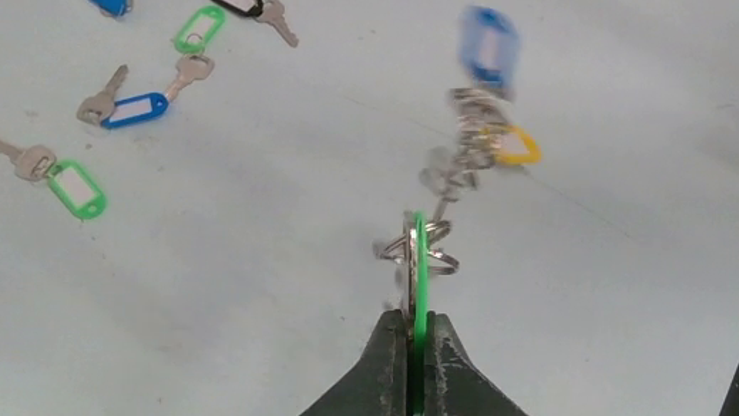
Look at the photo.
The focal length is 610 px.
1. If the box drawn around the green key tag at pixel (71, 183) is expanded until it covers the blue-tagged key at pixel (490, 37) too, which vertical edge of the box stays where it was, the right or left one?
Left
2. From the viewpoint of someone facing the lens, which side is the blue-tagged key at pixel (490, 37) on when compared to the green key tag at pixel (71, 183), left or right?
Left
3. Scanning this photo from top to bottom, which of the green key tag at pixel (71, 183) or the blue-tagged key at pixel (490, 37) do you reach last?
The green key tag
